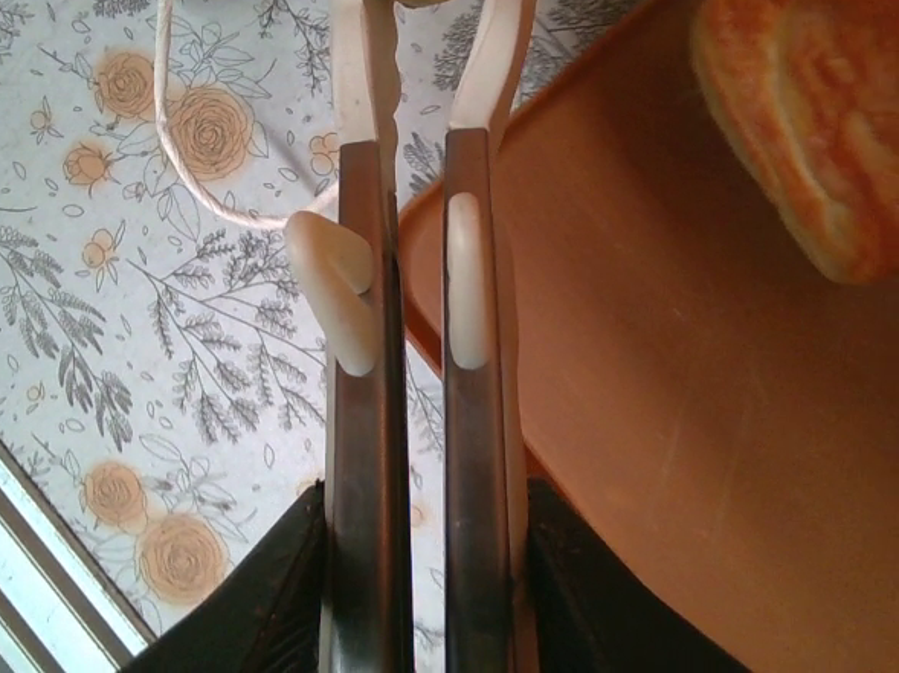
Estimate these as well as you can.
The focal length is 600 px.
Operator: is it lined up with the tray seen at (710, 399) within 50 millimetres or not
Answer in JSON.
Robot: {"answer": false}
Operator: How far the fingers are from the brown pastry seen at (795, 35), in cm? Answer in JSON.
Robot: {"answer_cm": 18.8}
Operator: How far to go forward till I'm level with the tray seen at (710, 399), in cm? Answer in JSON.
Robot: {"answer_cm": 11.2}
